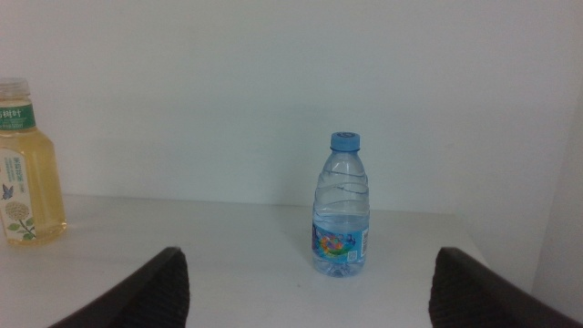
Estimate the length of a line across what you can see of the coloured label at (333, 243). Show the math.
True size ≈ 6.3 cm
Endpoints: (312, 242), (367, 246)
Size in the image = √((367 − 312)² + (246 − 242)²) = 55 px
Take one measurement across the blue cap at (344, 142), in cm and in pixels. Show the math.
True size ≈ 3.0 cm
Endpoints: (331, 142), (359, 142)
Size in the image = 359 − 331 = 28 px
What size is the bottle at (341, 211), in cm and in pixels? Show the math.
True size ≈ 16.7 cm
Endpoints: (341, 132), (341, 276)
Size in the image = 276 − 132 = 144 px
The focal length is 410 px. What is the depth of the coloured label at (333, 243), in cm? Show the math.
Depth = focal length × true size / size in the image = 410 × 6.3 / 55 = 47.0 cm
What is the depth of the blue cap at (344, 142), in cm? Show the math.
Depth = focal length × true size / size in the image = 410 × 3.0 / 28 = 43.9 cm
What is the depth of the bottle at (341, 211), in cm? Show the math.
Depth = focal length × true size / size in the image = 410 × 16.7 / 144 = 47.5 cm
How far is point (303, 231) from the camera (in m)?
0.595
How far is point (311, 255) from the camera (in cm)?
53.3
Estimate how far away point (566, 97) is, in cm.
58.9
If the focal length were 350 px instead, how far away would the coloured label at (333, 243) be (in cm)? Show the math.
Depth = focal length × true size / size in the image = 350 × 6.3 / 55 = 40.1 cm
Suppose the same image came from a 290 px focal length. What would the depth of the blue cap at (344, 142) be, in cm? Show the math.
Depth = focal length × true size / size in the image = 290 × 3.0 / 28 = 31.1 cm
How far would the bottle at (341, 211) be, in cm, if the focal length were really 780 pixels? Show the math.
Depth = focal length × true size / size in the image = 780 × 16.7 / 144 = 90.5 cm
